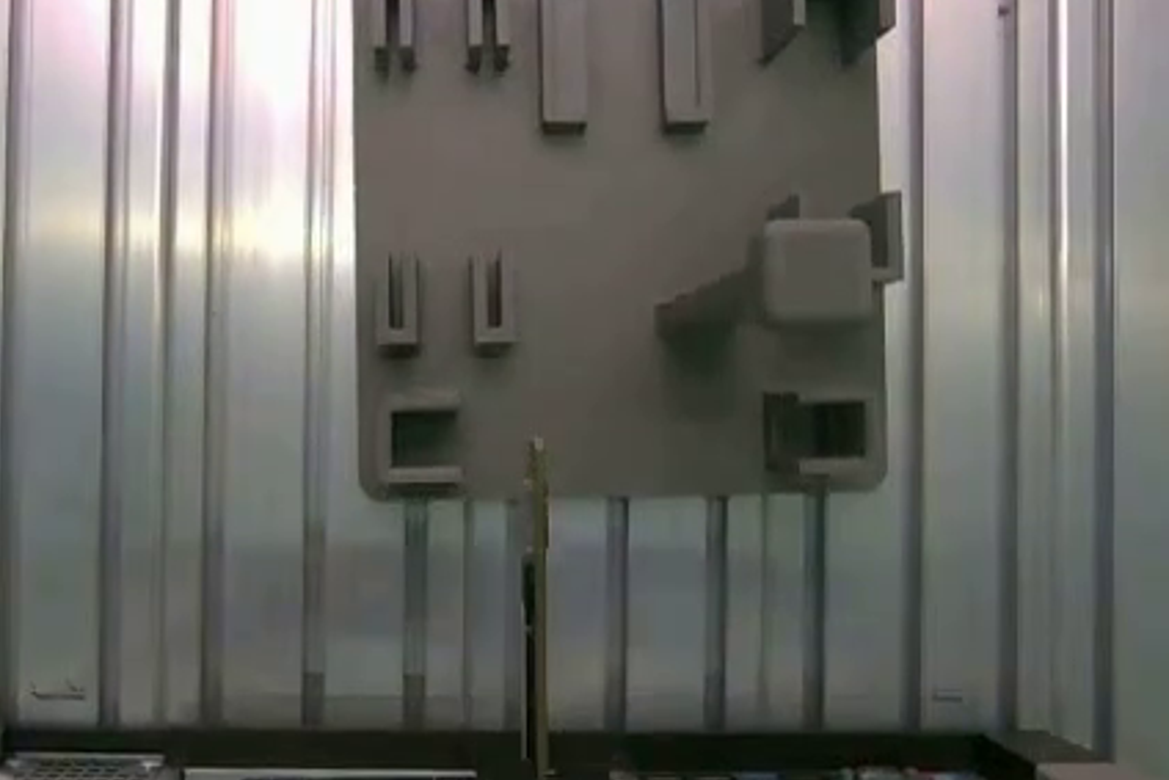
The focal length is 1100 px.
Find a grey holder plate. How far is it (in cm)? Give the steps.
Pixel: (627, 224)
Edge pixels: (356, 224), (900, 215)
Size in pixels = sqrt((900 - 356)^2 + (224 - 215)^2) = 544 px
Physical size: about 20.1 cm
Distance from the camera = focal length * physical size / size in pixels = 1100 * 20.1 / 544 = 40.6 cm
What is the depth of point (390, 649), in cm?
42.9
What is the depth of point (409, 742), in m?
0.41
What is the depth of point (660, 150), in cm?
42.8
